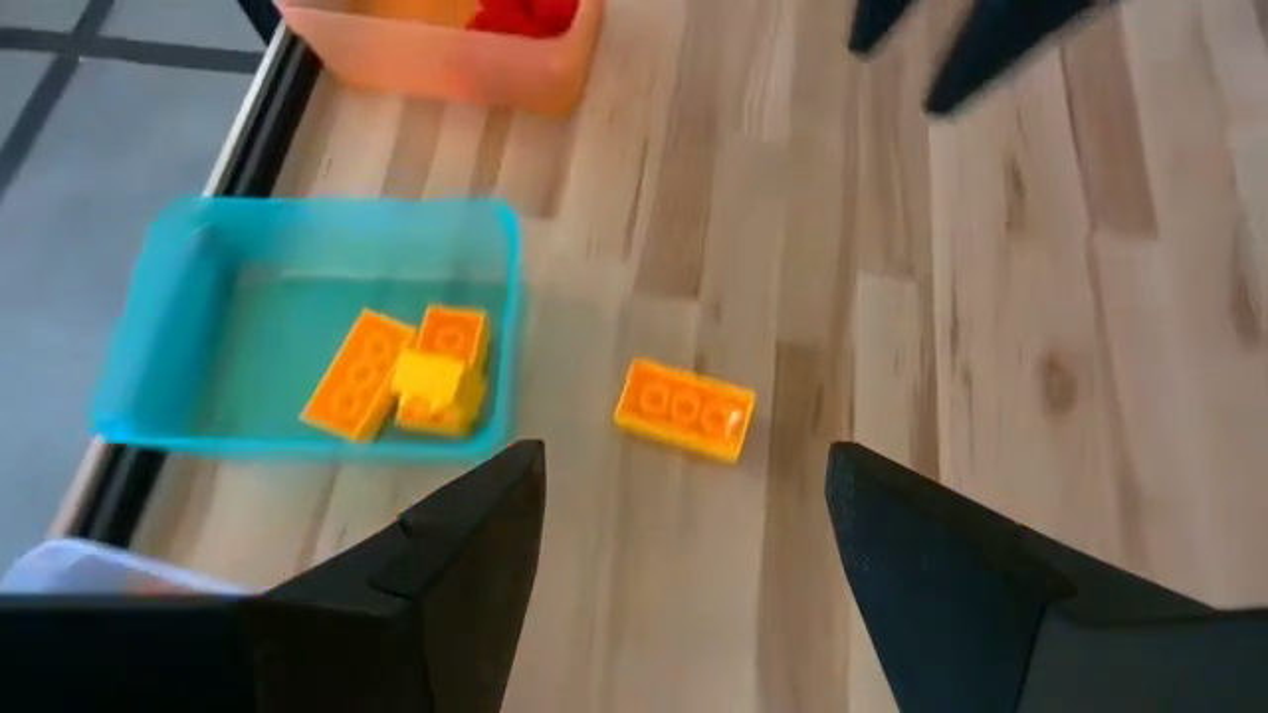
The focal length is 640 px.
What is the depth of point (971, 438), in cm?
33.4
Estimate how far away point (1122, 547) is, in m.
0.31
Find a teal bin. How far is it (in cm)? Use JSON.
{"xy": [137, 377], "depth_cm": 30.1}
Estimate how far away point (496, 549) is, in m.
0.08
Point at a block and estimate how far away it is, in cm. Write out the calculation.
Position in the image: (682, 412)
Edges: (620, 390), (747, 429)
Size in pixels = sqrt((747 - 620)^2 + (429 - 390)^2) = 133 px
Actual size: about 6.7 cm
Depth = focal length * actual size / size in pixels = 640 * 6.7 / 133 = 32.2 cm
